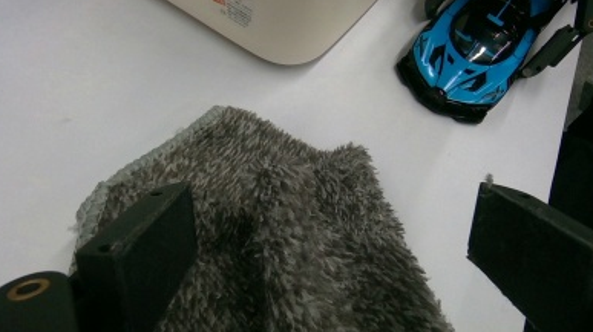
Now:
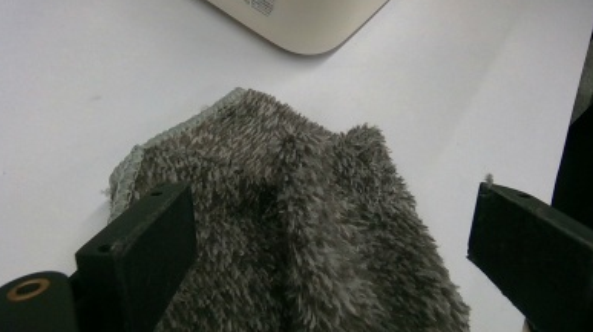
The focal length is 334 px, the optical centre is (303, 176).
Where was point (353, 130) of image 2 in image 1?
[337, 151]
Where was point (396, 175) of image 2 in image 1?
[383, 200]
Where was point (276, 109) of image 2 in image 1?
[257, 127]
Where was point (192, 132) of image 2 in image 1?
[166, 158]
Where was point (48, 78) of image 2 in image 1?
[13, 101]
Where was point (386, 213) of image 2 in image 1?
[373, 244]
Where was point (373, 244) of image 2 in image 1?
[358, 279]
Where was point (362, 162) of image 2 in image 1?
[347, 188]
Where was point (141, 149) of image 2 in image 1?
[106, 186]
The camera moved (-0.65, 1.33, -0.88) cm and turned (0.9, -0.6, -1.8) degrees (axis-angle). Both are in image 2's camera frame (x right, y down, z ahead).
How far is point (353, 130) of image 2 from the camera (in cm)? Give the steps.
In image 1: (337, 151)
Lens distortion: small
Corrected for the turn = (337, 151) rotated by (-0.9, 0.6, 1.8) degrees = (341, 157)
Parallax in y = 157 - 130 = 27 px
Pixels from centre = 157 - 176 = -19 px
Depth = (focal length · move down - pixels from centre · move ahead) / parallax = (334 · 1.33 - (-19) · (-0.88)) / 27 = (444.22 - 16.72) / 27 = 427.5 / 27 = 15.8 cm
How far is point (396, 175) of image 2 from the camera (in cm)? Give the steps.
In image 1: (383, 200)
Lens distortion: small
Corrected for the turn = (383, 200) rotated by (-0.9, 0.6, 1.8) degrees = (386, 208)
Parallax in y = 208 - 175 = 33 px
Pixels from centre = 208 - 176 = 32 px
Depth = (focal length · move down - pixels from centre · move ahead) / parallax = (334 · 1.33 - 32 · (-0.88)) / 33 = (444.22 - (-28.16)) / 33 = 472.38 / 33 = 14.3 cm
